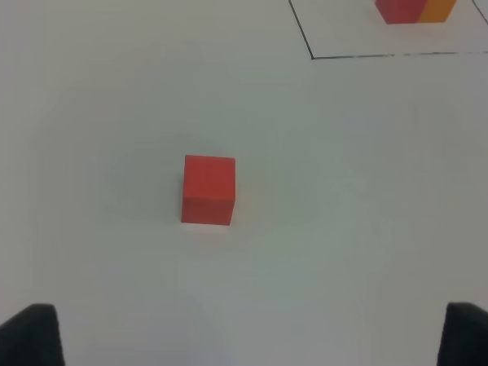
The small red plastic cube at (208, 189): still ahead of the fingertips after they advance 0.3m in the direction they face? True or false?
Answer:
False.
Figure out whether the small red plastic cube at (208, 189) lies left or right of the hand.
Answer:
Left.
